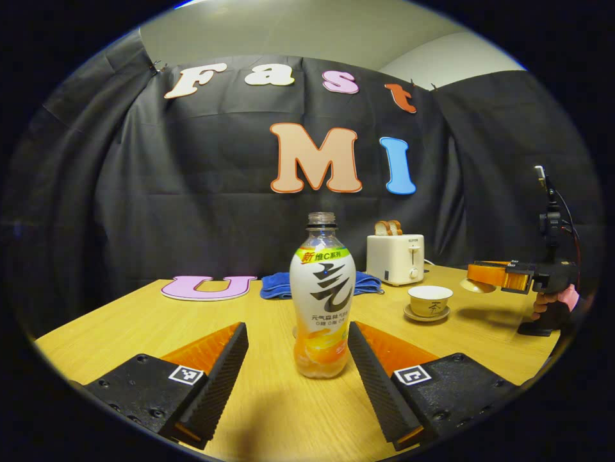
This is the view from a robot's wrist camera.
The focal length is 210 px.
* **the worktop at column 146, row 327 range from camera:** 10.4 in
* **the teacup distance from lens:** 11.7 in
